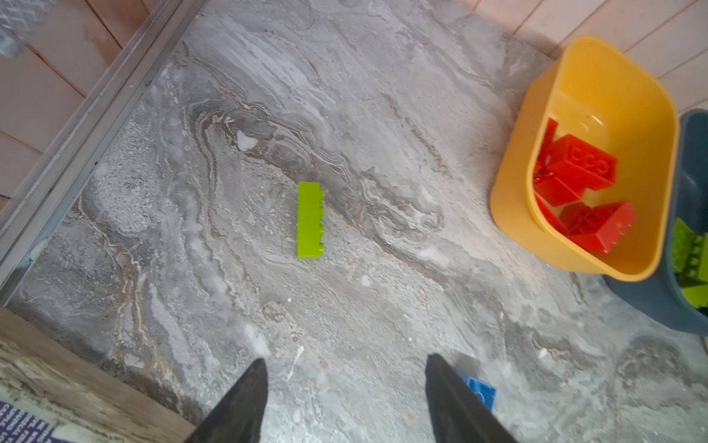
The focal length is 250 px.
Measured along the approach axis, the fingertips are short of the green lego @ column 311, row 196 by 14.7 cm.
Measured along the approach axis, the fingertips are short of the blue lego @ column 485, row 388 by 8.2 cm.
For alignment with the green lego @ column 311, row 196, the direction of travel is left.
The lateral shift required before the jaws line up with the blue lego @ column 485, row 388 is 13.0 cm to the right.
